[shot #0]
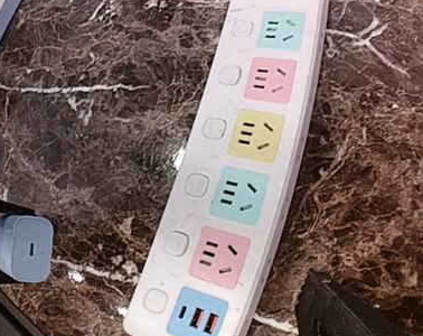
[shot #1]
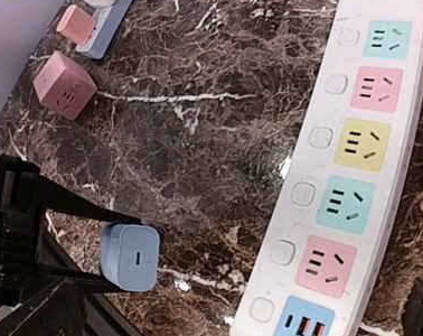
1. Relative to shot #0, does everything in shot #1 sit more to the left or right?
Right
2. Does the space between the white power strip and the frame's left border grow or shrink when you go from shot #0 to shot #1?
Grow
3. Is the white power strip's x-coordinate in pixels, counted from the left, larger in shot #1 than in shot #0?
Yes
